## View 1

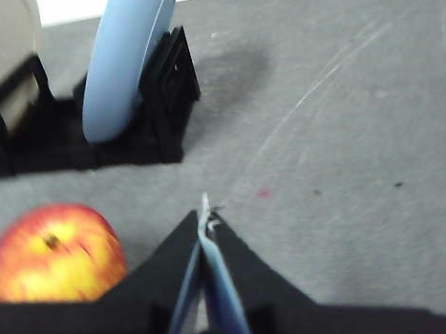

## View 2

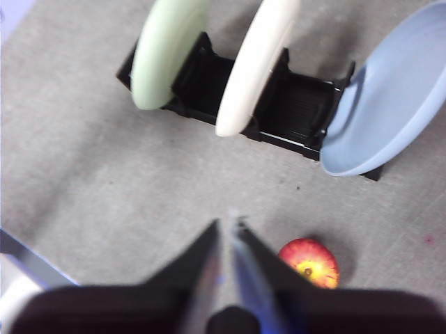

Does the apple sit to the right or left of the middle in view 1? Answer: left
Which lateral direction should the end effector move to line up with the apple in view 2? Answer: right
